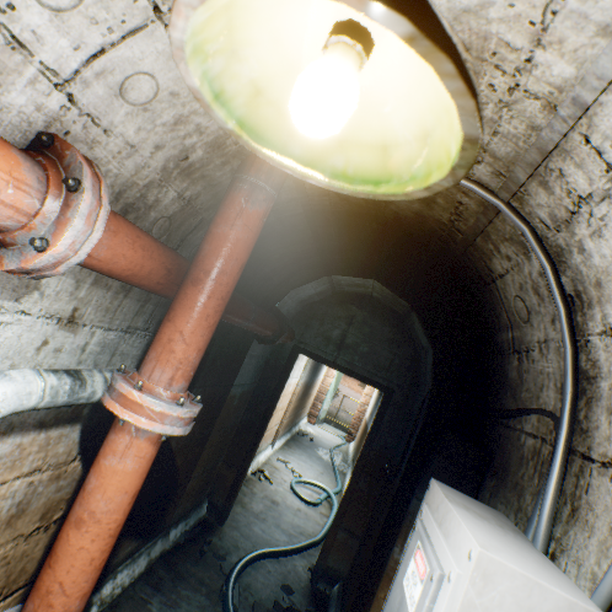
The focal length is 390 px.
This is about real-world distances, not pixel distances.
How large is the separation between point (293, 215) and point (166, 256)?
1000 mm

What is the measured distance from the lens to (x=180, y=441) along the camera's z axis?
10.2 feet

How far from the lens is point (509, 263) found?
161cm

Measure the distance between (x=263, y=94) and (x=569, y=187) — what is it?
0.86 metres

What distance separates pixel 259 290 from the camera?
10.7 feet

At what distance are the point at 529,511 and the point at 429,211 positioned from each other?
48.9 inches

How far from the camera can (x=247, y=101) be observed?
2.38ft

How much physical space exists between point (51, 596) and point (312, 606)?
3.28 metres

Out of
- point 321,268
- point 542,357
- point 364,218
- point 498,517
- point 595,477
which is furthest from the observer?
point 321,268

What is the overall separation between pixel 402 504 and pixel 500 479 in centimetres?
166

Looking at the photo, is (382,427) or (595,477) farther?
(382,427)

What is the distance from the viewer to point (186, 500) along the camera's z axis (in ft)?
12.9

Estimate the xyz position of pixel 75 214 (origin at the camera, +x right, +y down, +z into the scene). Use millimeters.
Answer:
(-574, -229, 918)

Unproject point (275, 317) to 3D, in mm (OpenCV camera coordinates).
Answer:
(-303, 99, 3761)

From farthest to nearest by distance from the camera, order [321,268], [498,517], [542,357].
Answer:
[321,268]
[542,357]
[498,517]

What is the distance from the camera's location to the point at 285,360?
4.79m

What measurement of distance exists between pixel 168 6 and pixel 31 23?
0.32 meters

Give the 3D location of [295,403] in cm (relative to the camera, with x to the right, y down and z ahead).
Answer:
(-29, 222, 928)

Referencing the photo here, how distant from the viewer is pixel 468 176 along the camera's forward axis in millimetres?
1446

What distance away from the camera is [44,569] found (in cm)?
148

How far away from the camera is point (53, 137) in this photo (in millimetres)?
958

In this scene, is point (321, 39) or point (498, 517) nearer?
point (321, 39)

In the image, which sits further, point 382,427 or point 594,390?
point 382,427
